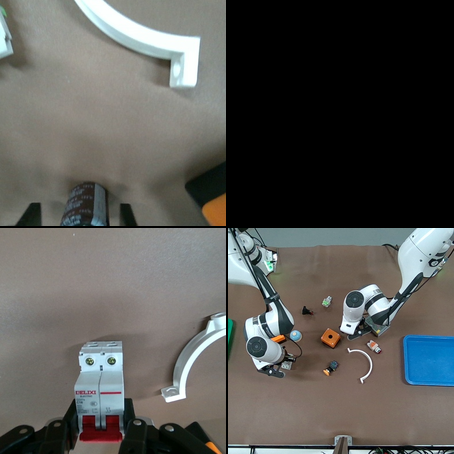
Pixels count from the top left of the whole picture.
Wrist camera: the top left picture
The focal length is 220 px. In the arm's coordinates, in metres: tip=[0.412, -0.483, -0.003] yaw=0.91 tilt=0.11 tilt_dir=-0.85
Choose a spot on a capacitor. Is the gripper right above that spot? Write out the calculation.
Capacitor: at (83, 219)
Going straight down, the gripper lands at: (79, 222)
Gap right in the image ≈ 0.006 m
Gap up in the image ≈ 0.028 m
Image right, in the arm's axes = (cos(yaw), sin(yaw)) = (cos(0.91), sin(0.91)) = (0.614, 0.790)
Image up, in the arm's axes = (-sin(yaw), cos(yaw)) = (-0.790, 0.614)
Move = gap right * image right + gap up * image up = 0.006 * (0.614, 0.790) + 0.028 * (-0.790, 0.614) = (-0.018, 0.022) m
Target = tip + move = (0.412, -0.483) + (-0.018, 0.022) = (0.394, -0.461) m
Distance to move = sqrt((-0.018)^2 + 0.022^2) = 0.028 m
Lined up (within 0.02 m)? 0.028 >= 0.02, so no
